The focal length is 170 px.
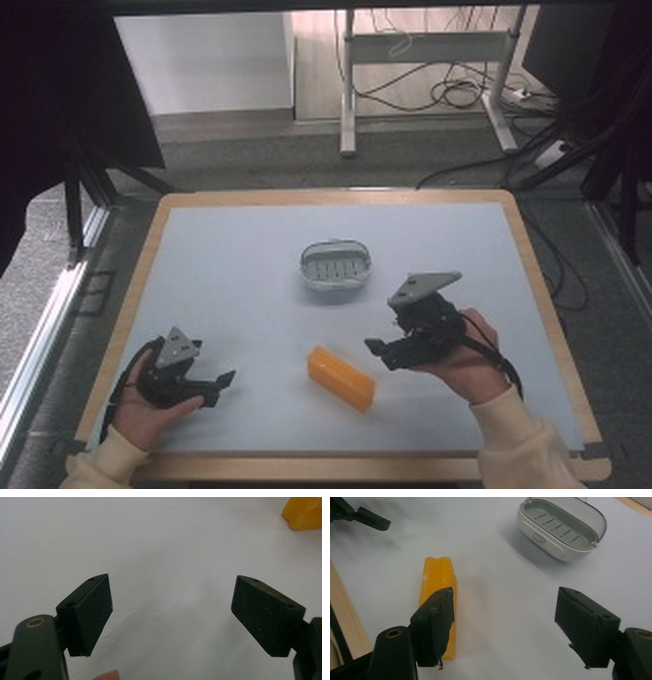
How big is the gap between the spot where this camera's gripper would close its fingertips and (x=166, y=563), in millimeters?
44

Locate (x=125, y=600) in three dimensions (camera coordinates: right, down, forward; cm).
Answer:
(-2.8, 0.9, 13.2)

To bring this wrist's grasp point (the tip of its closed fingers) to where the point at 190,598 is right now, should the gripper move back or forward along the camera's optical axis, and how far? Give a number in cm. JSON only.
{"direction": "forward", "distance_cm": 2.4}

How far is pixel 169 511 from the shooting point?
0.180 meters

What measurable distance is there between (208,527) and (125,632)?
0.130 meters

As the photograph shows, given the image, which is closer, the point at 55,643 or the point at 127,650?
the point at 55,643

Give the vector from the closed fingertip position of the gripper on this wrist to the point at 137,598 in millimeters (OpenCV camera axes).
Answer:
(-23, 12, 25)

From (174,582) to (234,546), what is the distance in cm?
7.1

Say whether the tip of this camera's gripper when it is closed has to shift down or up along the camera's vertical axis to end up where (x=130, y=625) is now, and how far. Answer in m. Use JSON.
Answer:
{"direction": "down", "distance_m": 0.032}

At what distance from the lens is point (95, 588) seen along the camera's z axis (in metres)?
0.082

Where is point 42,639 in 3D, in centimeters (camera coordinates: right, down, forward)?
(-4.1, 1.8, 5.6)

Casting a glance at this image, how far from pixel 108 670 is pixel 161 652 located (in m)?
0.037

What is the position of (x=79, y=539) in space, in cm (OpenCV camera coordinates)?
(-8.2, -4.8, 16.4)

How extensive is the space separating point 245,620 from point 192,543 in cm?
9.1

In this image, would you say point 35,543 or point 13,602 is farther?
point 35,543

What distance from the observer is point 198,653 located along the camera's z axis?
0.113 meters

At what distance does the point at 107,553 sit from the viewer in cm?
15.5

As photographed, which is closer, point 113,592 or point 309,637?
point 309,637

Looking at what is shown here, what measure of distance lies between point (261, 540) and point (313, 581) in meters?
0.055

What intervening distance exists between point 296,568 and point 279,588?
2.8 centimetres

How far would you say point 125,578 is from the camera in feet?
0.466

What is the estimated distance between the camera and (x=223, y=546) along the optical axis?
157 mm

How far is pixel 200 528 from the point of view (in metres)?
0.168

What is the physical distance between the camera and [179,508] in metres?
0.183

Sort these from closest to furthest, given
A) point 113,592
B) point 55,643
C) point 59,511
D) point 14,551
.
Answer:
point 55,643 → point 113,592 → point 14,551 → point 59,511

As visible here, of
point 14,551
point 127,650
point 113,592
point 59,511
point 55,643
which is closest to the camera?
point 55,643

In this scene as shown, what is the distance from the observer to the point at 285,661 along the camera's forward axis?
108 millimetres
